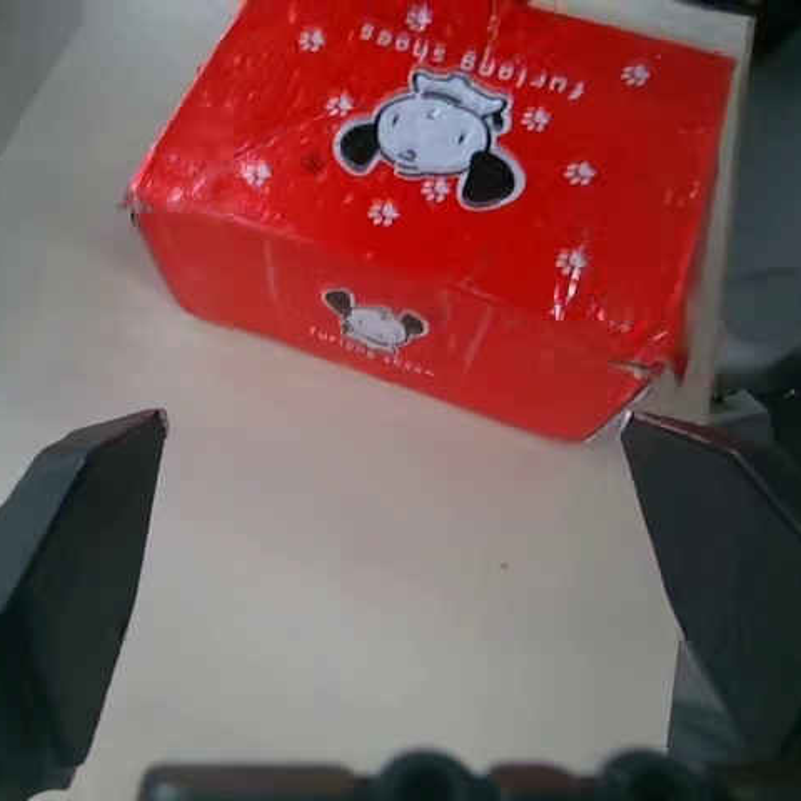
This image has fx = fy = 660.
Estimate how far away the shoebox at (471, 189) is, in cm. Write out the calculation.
Physical span ≈ 19.6 cm
Edges: (169, 125), (706, 239)
Apparent span = √((706 - 169)² + (239 - 125)²) = 549 px
Depth = focal length × physical span / apparent span = 660 × 19.6 / 549 = 23.6 cm
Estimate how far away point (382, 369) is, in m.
0.28
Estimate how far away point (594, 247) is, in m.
0.22
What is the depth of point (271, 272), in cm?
24.4
